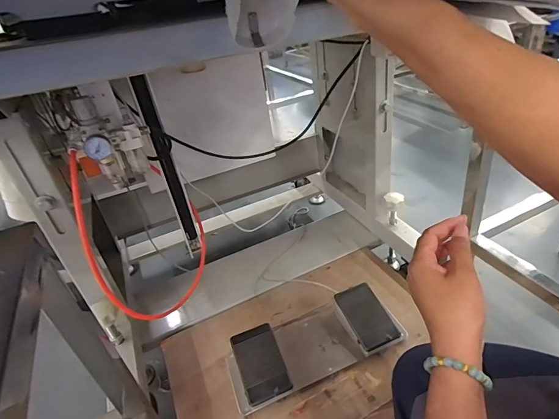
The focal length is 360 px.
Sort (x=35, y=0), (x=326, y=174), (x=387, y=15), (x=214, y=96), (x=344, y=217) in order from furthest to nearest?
(x=326, y=174) > (x=344, y=217) > (x=214, y=96) > (x=35, y=0) > (x=387, y=15)

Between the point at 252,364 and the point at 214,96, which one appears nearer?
the point at 252,364

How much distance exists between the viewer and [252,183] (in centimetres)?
118.1

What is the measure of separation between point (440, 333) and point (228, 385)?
577 millimetres

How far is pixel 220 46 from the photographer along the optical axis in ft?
1.58

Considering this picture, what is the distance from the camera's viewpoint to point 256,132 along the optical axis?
0.99 meters

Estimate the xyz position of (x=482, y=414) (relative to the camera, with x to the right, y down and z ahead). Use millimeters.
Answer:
(165, 167, 277)

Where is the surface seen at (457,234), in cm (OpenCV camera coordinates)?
(17.9, 2.5, 34.5)

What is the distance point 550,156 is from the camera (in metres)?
0.26

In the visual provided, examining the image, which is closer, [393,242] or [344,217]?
[393,242]

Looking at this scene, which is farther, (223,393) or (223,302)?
(223,302)

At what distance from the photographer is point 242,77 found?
921 millimetres

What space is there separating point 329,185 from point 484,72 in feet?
3.35

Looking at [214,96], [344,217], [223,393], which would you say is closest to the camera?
[223,393]

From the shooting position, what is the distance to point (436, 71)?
0.918 ft

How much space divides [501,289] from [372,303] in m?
0.40

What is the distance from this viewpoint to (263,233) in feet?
4.41

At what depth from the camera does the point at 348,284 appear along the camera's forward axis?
93.5cm

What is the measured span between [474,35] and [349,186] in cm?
96.3

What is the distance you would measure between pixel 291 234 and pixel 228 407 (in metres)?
0.56

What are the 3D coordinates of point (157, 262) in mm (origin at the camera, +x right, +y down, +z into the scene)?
(-421, 186, 1310)

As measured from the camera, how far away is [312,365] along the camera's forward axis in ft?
2.43

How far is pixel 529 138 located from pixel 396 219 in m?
0.76
